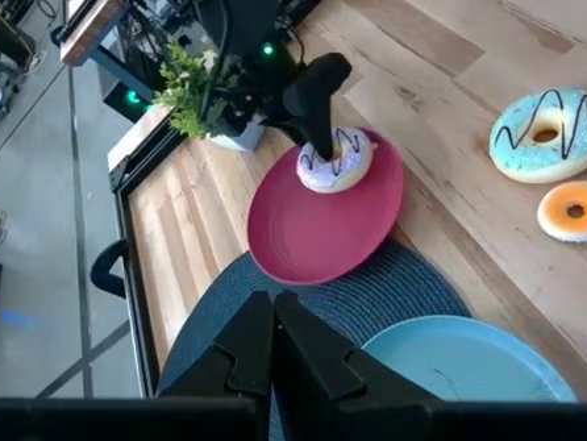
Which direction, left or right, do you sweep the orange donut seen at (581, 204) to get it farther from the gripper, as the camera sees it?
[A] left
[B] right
[B] right
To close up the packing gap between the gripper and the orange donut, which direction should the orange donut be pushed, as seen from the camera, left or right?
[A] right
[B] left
[B] left
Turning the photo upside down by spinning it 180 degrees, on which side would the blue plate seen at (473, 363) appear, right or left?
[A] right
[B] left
[B] left
